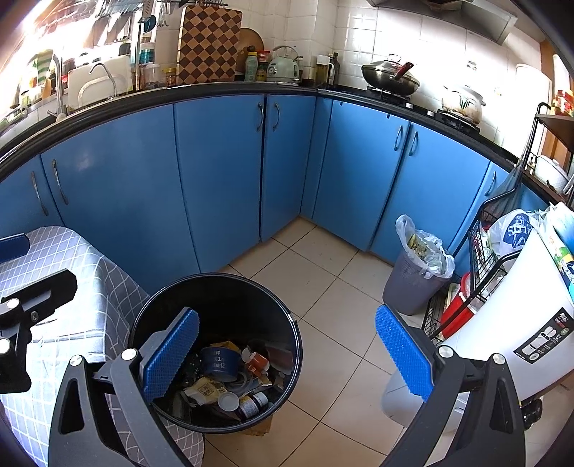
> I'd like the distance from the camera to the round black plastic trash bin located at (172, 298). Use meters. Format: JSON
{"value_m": 0.286}
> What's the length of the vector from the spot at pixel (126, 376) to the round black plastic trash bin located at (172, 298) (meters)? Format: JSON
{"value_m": 0.266}
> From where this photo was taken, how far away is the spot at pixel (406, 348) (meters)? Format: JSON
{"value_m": 0.070}
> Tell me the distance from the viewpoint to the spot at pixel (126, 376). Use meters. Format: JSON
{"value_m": 0.048}
